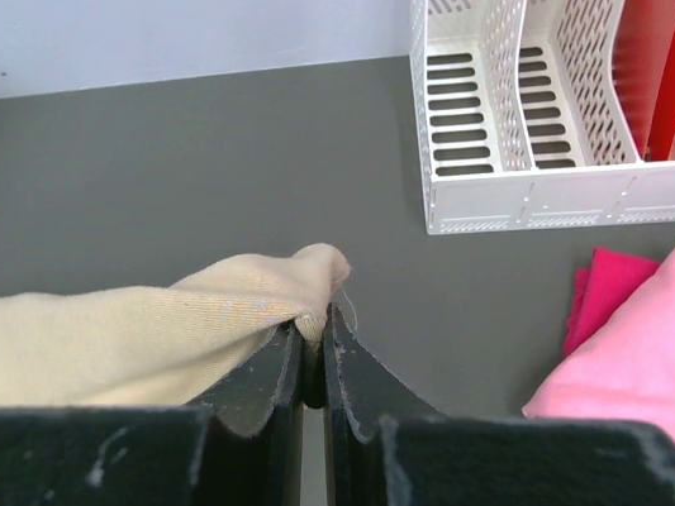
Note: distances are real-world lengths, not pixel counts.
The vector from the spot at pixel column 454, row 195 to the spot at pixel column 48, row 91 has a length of 56.5 cm.
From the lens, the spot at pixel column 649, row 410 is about 34.0 cm away.
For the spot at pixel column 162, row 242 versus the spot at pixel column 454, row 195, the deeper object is the spot at pixel column 162, row 242.
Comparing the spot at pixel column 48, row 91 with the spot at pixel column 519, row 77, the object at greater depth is the spot at pixel column 48, row 91.
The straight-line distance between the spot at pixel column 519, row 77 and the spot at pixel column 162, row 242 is 43.6 cm.
